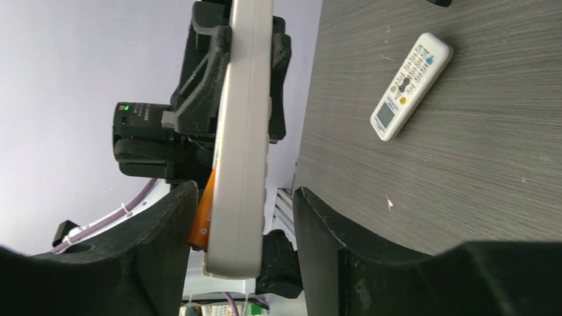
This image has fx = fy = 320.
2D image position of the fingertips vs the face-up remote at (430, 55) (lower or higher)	lower
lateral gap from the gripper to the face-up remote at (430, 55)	right: 0.20 m
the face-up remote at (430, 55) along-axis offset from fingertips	0.22 m
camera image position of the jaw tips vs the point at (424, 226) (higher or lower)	higher
